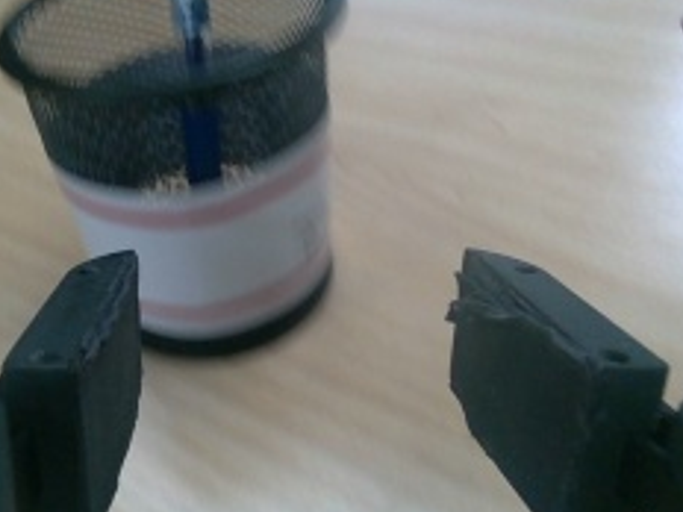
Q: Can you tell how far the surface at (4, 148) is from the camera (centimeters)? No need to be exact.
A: Depth: 29 cm.
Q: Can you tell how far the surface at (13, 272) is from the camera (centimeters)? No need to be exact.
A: Depth: 23 cm.
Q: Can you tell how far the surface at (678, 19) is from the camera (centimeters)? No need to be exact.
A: Depth: 37 cm.
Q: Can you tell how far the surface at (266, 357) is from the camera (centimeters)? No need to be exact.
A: Depth: 20 cm.
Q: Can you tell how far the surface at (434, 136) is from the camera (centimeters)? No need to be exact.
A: Depth: 29 cm.
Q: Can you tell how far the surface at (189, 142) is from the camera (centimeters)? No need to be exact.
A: Depth: 15 cm.
